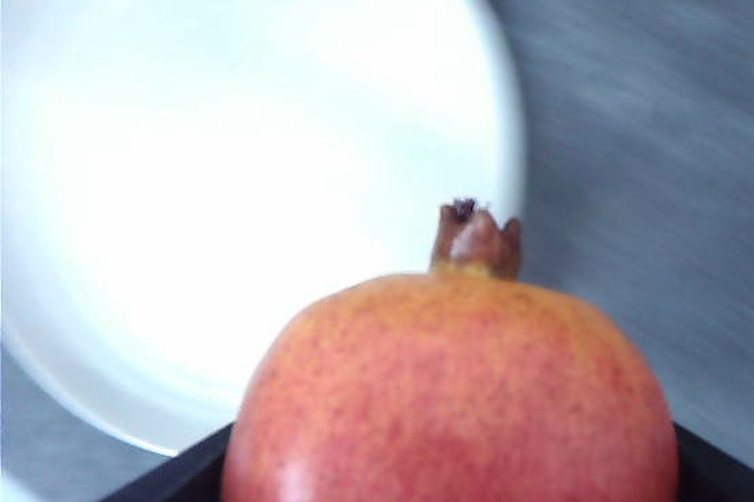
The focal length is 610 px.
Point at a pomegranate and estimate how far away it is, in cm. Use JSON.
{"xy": [455, 448], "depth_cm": 7.9}
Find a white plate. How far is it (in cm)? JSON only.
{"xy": [240, 142], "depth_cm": 22.2}
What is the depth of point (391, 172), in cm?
21.3
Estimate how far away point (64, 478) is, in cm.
24.7
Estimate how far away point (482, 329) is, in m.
0.090
